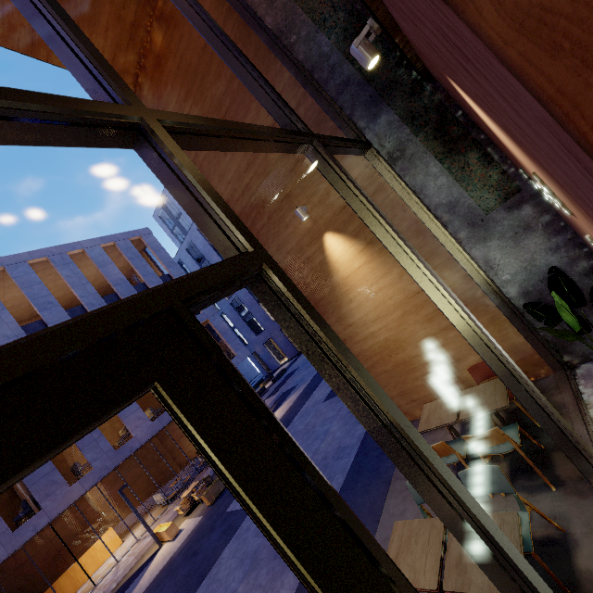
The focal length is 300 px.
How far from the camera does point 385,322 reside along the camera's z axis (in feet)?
18.9

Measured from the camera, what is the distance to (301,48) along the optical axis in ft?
15.5

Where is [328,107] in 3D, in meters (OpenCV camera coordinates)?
(0.52, -3.05, 4.80)

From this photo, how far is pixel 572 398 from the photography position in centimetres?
395

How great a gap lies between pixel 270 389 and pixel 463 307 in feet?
88.4

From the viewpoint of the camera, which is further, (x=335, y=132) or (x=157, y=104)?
(x=157, y=104)

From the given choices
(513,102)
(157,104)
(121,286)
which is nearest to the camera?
(513,102)

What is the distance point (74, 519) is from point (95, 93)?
2403 cm

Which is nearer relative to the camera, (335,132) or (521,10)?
(521,10)

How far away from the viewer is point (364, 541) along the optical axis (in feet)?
3.31

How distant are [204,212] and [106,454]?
17.2 meters

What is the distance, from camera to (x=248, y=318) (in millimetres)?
41344

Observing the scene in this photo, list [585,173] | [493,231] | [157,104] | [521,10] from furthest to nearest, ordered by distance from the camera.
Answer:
[157,104] → [493,231] → [585,173] → [521,10]

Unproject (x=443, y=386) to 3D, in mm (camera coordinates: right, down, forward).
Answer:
(2513, 1546, 5074)

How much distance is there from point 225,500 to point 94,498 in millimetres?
12626

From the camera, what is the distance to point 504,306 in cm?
457

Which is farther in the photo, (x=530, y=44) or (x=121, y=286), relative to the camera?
(x=121, y=286)

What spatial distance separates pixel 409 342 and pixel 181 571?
9911 mm

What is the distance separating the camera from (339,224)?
5.49 metres

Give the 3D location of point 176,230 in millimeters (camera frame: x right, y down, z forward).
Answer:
(-16870, -9315, 41688)

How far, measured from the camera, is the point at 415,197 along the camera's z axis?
4.64m

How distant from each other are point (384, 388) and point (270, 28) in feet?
22.7

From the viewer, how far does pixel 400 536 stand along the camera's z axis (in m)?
3.12
